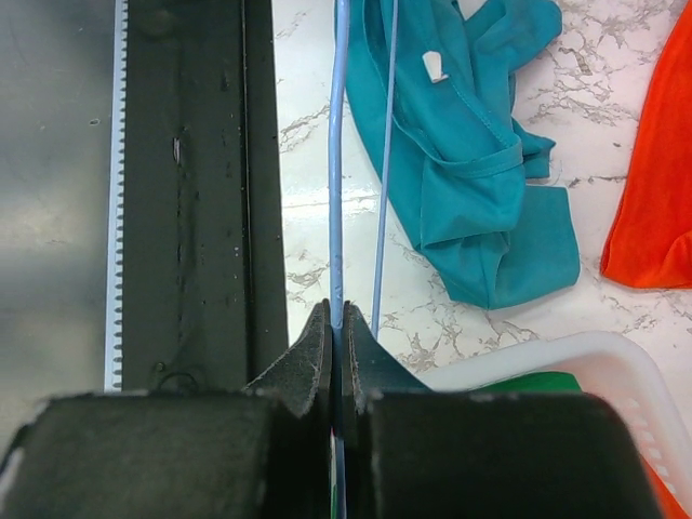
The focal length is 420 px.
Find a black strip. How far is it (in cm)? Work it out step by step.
Location: (202, 285)
Edges: (125, 194), (278, 194)
Size in pixels = 278 − 125 = 153 px
Real size ≈ 14.4 cm
Depth = focal length × real size ÷ size in pixels = 420 × 14.4 ÷ 153 = 39.5 cm
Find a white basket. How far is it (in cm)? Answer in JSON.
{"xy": [613, 370], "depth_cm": 27.3}
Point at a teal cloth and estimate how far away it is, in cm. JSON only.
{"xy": [495, 235], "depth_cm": 32.7}
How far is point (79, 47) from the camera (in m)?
0.427
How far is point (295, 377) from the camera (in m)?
0.088
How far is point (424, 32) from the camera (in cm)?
33.1
